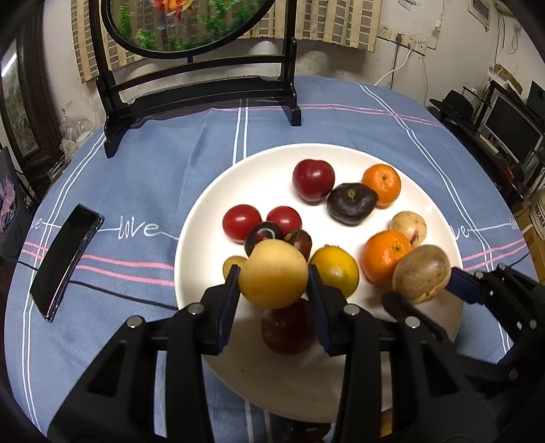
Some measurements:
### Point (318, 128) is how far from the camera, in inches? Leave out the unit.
12.2

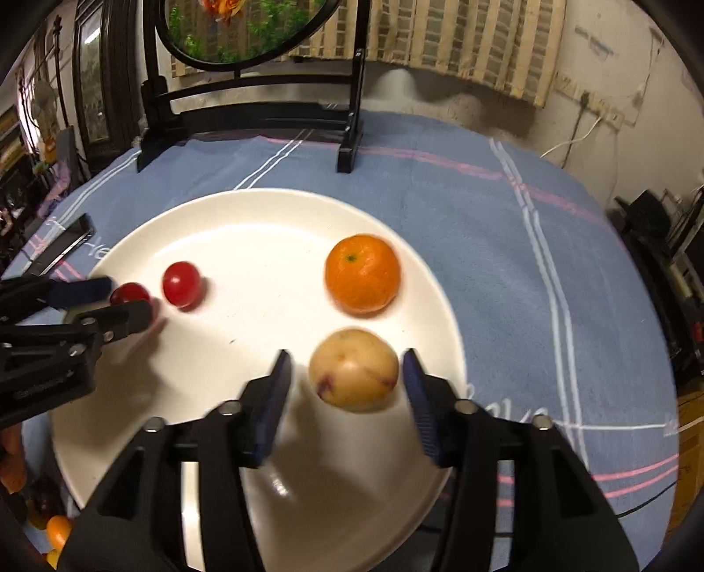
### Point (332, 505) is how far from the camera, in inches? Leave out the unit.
3.7

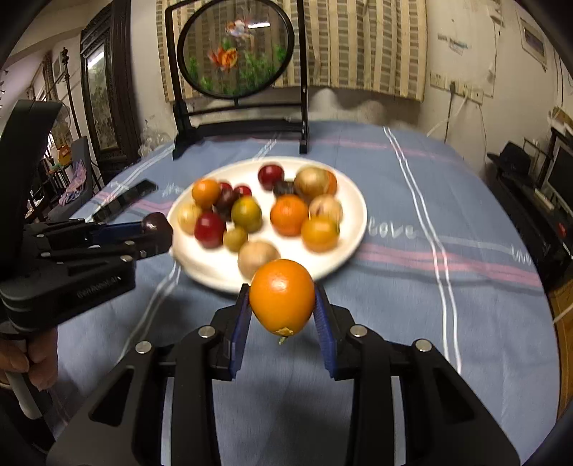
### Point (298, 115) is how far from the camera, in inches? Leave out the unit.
41.1

